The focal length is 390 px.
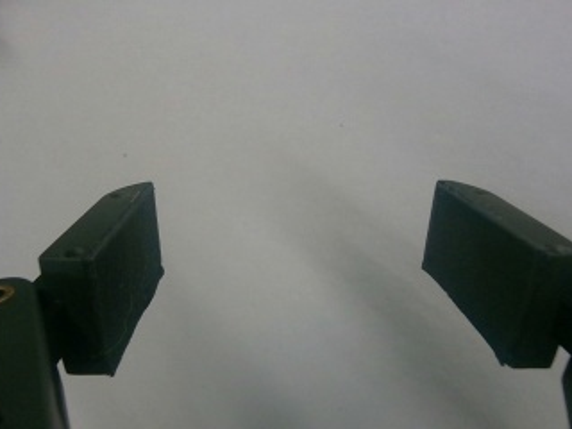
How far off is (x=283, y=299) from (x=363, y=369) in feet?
0.12

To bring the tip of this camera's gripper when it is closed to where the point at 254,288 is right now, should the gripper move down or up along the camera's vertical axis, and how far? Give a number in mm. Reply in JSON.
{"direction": "down", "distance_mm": 23}

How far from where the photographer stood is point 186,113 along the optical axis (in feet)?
0.66

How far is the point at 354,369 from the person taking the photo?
13.7 centimetres

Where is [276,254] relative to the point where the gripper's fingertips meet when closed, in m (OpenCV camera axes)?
(-0.007, 0.010, 0.047)

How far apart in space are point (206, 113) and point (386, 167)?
9.5cm

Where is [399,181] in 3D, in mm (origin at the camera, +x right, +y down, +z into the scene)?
(46, -13, 160)

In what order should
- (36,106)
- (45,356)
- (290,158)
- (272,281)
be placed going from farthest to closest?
1. (36,106)
2. (290,158)
3. (272,281)
4. (45,356)

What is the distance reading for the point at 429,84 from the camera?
0.17 metres

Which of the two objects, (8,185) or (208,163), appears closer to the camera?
(208,163)

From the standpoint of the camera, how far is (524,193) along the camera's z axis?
14.6 centimetres

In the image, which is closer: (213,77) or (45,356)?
(45,356)

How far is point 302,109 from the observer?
0.604 ft

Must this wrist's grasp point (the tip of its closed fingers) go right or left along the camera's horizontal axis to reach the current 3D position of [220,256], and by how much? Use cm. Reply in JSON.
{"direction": "left", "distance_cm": 3.1}

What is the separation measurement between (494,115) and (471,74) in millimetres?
23

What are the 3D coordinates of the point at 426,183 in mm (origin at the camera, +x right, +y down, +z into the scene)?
(55, -12, 157)

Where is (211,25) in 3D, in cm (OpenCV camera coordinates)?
(-4.3, -10.9, 22.2)

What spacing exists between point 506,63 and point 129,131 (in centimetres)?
18.3

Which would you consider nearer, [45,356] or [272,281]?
[45,356]

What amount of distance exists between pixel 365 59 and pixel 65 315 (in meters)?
0.17

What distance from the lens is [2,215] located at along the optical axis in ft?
0.67

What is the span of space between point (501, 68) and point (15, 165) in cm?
25.7

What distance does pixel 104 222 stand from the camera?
0.08m

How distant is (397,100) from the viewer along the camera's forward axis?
17.4cm

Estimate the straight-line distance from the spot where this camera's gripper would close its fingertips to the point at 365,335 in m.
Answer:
0.05

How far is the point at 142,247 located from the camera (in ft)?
0.29

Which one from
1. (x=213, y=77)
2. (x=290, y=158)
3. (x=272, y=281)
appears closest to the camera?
(x=272, y=281)
